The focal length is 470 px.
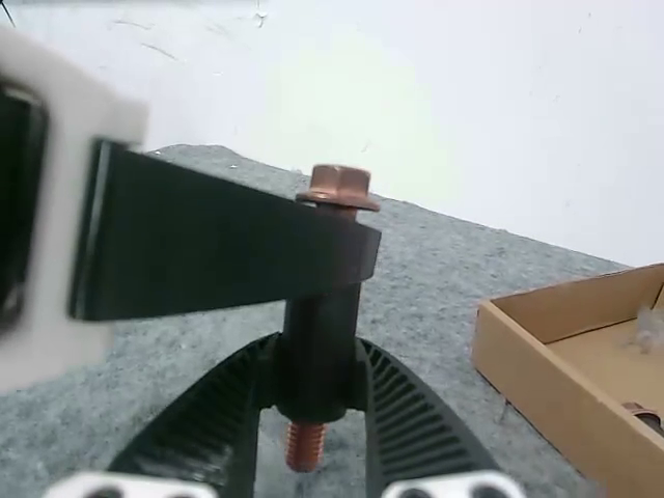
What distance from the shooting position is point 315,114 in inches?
20.84

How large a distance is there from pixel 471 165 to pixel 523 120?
0.194 ft

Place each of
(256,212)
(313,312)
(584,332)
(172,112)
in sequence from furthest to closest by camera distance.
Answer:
(172,112)
(584,332)
(313,312)
(256,212)

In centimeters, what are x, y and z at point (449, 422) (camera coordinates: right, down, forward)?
(2.4, 3.4, 9.2)

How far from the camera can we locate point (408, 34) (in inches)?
17.02

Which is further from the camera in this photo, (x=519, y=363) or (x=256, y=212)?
(x=519, y=363)

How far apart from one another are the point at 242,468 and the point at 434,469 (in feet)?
0.113

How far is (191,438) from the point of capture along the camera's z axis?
8.7cm

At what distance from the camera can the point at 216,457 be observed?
8.3cm

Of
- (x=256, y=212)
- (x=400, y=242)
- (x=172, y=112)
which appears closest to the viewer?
(x=256, y=212)

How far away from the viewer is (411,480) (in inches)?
2.99

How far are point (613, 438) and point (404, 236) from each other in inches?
10.03

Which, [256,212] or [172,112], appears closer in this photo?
[256,212]

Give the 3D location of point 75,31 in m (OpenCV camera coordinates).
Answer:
(-0.400, -0.339, 0.747)

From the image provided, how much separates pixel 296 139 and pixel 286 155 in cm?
2.6

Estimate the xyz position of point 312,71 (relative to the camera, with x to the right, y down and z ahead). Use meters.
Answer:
(-0.017, -0.189, 0.512)

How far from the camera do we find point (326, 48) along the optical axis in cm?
49.2

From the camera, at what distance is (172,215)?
0.214 ft

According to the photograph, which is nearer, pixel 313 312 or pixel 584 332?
pixel 313 312

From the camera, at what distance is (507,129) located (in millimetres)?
403

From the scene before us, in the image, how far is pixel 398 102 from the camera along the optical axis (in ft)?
1.513

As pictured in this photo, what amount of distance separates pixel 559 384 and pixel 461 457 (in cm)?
12.4

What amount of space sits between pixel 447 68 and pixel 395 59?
0.178 feet
